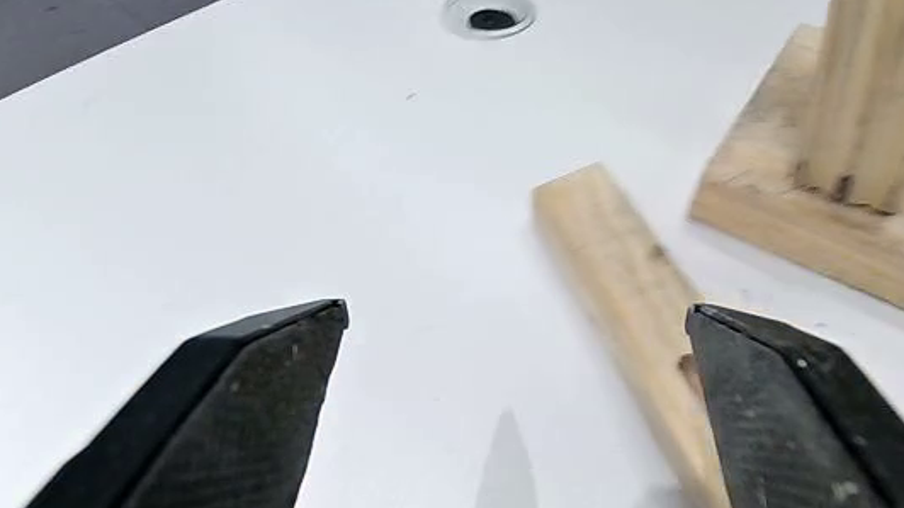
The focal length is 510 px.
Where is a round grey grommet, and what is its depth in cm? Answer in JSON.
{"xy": [481, 11], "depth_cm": 35.5}
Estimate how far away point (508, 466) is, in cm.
18.0
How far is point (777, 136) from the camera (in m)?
0.233
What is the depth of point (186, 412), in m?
0.058
